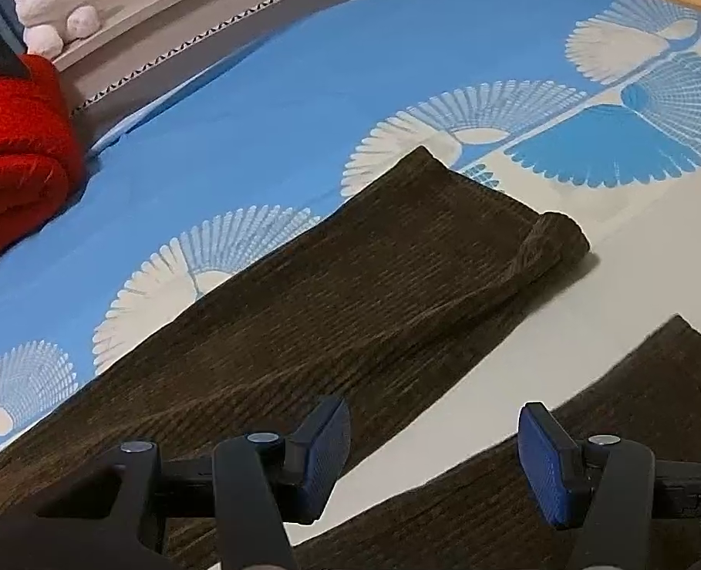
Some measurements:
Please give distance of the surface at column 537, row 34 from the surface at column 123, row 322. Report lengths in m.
0.58 metres.
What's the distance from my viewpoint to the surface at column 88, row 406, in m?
0.46 metres.
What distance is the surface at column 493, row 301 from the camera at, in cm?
37 centimetres.
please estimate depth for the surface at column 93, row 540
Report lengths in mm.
64 millimetres.
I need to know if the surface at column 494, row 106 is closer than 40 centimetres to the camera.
No.
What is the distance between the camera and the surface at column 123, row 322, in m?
0.54 metres.
